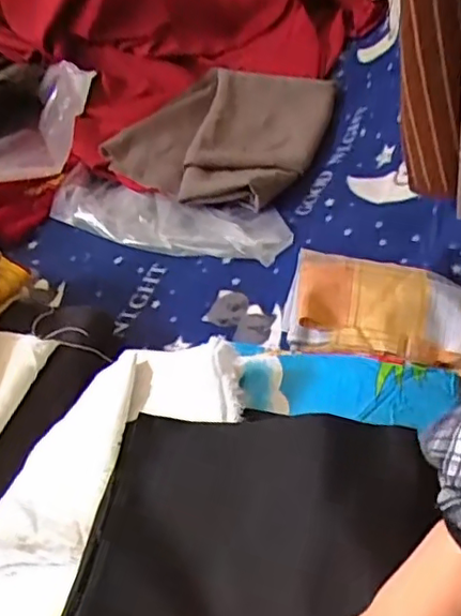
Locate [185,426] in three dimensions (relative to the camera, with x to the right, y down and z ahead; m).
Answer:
(-0.036, 0.096, 0.519)

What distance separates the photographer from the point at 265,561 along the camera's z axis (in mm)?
457

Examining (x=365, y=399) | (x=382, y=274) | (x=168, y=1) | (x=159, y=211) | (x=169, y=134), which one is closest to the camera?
(x=365, y=399)

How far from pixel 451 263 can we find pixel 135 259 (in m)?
0.368

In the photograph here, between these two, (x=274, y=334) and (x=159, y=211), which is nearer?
(x=274, y=334)

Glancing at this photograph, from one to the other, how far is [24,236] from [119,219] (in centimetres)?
12.9

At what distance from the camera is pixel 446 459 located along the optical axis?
0.350 meters

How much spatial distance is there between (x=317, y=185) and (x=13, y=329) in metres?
0.422

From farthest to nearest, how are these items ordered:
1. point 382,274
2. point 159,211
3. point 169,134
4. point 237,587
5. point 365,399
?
point 169,134 → point 159,211 → point 382,274 → point 365,399 → point 237,587

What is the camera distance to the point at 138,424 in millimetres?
525

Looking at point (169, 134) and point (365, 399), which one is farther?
point (169, 134)

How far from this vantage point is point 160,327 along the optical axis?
2.344 ft

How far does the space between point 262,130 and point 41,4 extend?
37.6 centimetres

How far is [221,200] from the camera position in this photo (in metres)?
0.821

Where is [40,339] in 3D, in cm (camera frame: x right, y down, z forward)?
(-18.2, 3.0, 63.2)

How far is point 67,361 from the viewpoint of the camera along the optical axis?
63.8cm

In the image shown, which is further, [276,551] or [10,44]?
[10,44]

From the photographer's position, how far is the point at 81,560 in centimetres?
45.9

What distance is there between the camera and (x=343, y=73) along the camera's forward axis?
1030 millimetres

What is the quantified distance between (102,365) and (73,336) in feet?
0.131

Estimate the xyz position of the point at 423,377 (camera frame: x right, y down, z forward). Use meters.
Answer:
(0.173, 0.062, 0.567)

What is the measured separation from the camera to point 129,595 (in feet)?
1.448

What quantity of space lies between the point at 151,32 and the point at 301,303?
64.5 centimetres
